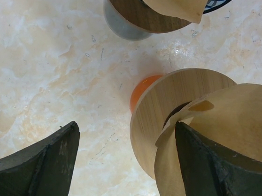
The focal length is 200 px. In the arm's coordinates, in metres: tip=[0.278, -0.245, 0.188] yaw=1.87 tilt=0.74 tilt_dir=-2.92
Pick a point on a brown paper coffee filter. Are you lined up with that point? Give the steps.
Brown paper coffee filter: pixel (257, 129)
Spot straight below the gripper: (119, 98)
Gap right in the image ≈ 0.081 m
Gap up in the image ≈ 0.004 m
Image right, in the arm's axes = (cos(yaw), sin(yaw)) = (cos(1.87), sin(1.87)) = (-0.295, 0.956)
Image up, in the arm's axes = (-sin(yaw), cos(yaw)) = (-0.956, -0.295)
Move = gap right * image right + gap up * image up = 0.081 * (-0.295, 0.956) + 0.004 * (-0.956, -0.295) = (-0.028, 0.076) m
Target = tip + move = (0.278, -0.245) + (-0.028, 0.076) = (0.250, -0.169) m
Length of the move = sqrt((-0.028)^2 + 0.076^2) = 0.081 m
Lined up (within 0.02 m)? 0.081 >= 0.02, so no
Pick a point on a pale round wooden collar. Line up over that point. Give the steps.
Pale round wooden collar: pixel (159, 112)
Spot straight below the gripper: (119, 98)
Gap right in the image ≈ 0.031 m
Gap up in the image ≈ 0.005 m, ignoring height (the point only appears below the landing spot because of the viewpoint)
Image right, in the arm's axes = (cos(yaw), sin(yaw)) = (cos(1.87), sin(1.87)) = (-0.295, 0.956)
Image up, in the arm's axes = (-sin(yaw), cos(yaw)) = (-0.956, -0.295)
Move = gap right * image right + gap up * image up = 0.031 * (-0.295, 0.956) + 0.005 * (-0.956, -0.295) = (-0.014, 0.028) m
Target = tip + move = (0.278, -0.245) + (-0.014, 0.028) = (0.264, -0.217) m
Length of the move = sqrt((-0.014)^2 + 0.028^2) = 0.031 m
Lined up already (within 0.02 m)? 0.031 >= 0.02, so no
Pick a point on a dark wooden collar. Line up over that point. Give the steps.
Dark wooden collar: pixel (138, 14)
Spot straight below the gripper: (119, 98)
Gap right in the image ≈ 0.011 m
Gap up in the image ≈ 0.088 m
Image right, in the arm's axes = (cos(yaw), sin(yaw)) = (cos(1.87), sin(1.87)) = (-0.295, 0.956)
Image up, in the arm's axes = (-sin(yaw), cos(yaw)) = (-0.956, -0.295)
Move = gap right * image right + gap up * image up = 0.011 * (-0.295, 0.956) + 0.088 * (-0.956, -0.295) = (-0.087, -0.015) m
Target = tip + move = (0.278, -0.245) + (-0.087, -0.015) = (0.191, -0.260) m
Length of the move = sqrt((-0.087)^2 + (-0.015)^2) = 0.088 m
Lined up already (within 0.02 m)? 0.088 >= 0.02, so no
